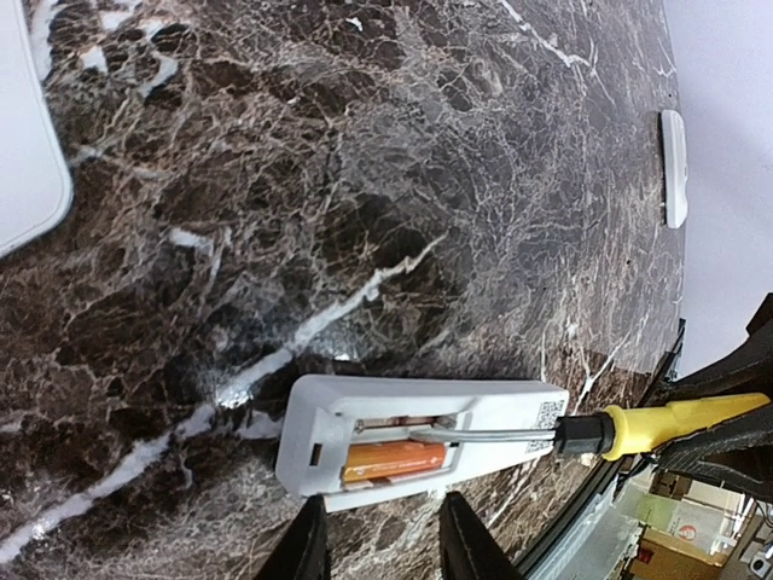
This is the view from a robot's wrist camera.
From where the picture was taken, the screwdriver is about 11.2 centimeters away.
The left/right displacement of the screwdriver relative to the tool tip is 7.3 centimeters right.
